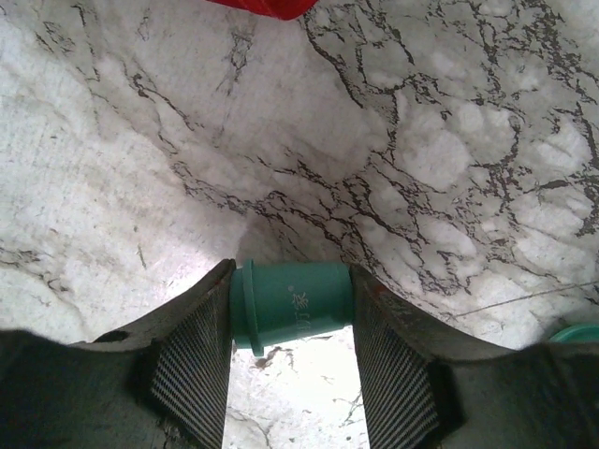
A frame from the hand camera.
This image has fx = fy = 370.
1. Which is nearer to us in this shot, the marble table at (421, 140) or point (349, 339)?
The marble table at (421, 140)
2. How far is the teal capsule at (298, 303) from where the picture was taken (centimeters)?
12.7 cm
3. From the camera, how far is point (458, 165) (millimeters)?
137 mm
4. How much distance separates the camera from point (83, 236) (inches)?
6.3 in
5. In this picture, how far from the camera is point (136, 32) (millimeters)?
137 mm
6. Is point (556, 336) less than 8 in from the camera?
Yes
